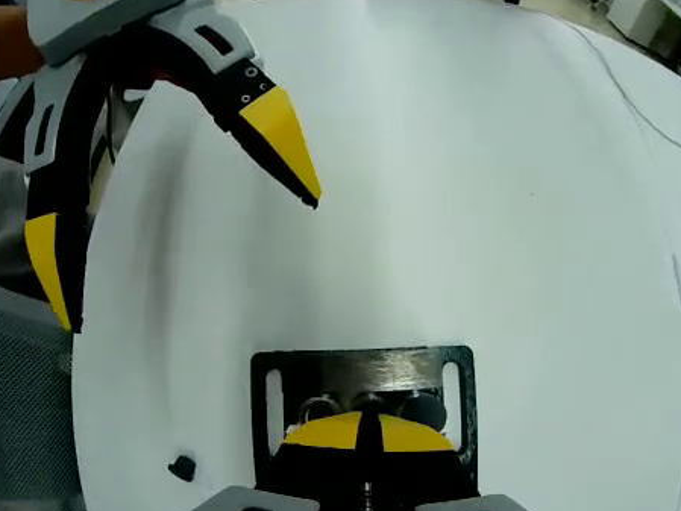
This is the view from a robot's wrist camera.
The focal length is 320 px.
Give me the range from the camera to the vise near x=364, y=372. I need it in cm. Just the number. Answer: 14.3
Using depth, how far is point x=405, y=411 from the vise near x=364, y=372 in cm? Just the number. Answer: 3.1
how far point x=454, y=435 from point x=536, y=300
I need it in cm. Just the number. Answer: 10.7
